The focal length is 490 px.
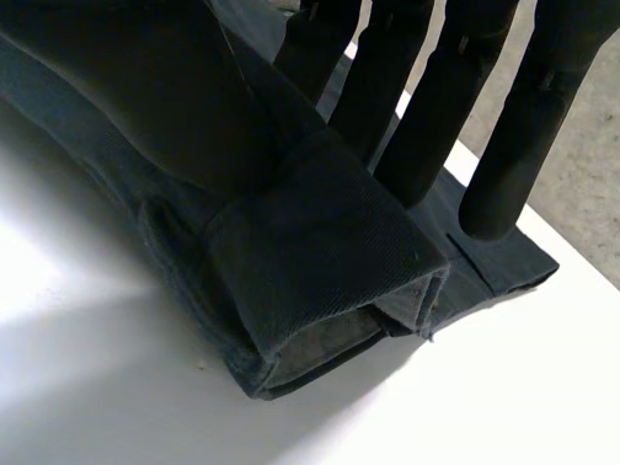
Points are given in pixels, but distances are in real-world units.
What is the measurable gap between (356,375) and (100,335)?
100 millimetres

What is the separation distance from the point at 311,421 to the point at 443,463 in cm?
6.3

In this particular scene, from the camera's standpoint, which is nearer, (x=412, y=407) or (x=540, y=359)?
(x=412, y=407)

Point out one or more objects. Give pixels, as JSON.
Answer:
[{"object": "hem", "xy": [315, 241]}]

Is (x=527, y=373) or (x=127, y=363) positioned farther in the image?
(x=527, y=373)

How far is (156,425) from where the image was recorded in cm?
14.5

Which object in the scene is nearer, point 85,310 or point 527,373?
point 85,310

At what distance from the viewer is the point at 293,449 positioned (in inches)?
6.40

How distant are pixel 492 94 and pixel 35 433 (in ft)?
2.31

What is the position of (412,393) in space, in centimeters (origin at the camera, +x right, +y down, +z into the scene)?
(4.6, 7.1, 21.4)

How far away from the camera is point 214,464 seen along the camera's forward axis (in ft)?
0.48

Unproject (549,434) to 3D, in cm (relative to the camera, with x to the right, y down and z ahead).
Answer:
(12.7, 10.8, 25.1)

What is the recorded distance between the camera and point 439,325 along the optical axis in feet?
0.84

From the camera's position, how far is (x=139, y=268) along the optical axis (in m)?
0.18

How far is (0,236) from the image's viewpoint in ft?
0.53

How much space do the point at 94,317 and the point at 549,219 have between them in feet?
2.12

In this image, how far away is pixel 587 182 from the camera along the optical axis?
62.7 centimetres

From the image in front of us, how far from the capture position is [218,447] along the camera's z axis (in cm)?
15.0
